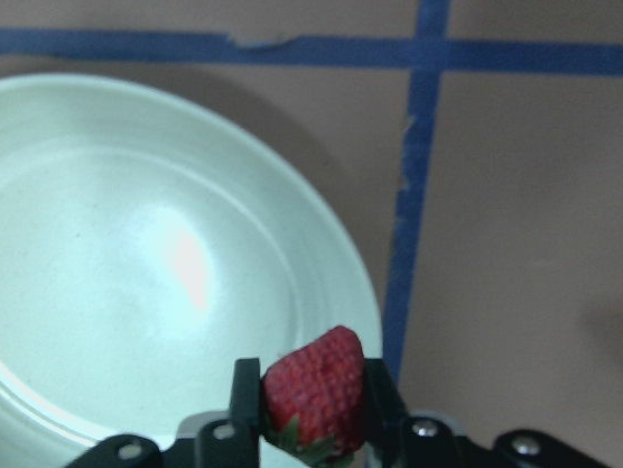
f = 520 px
In this image, is the red strawberry @ (313, 388) narrower than 0.5 inches? Reply YES or NO.
NO
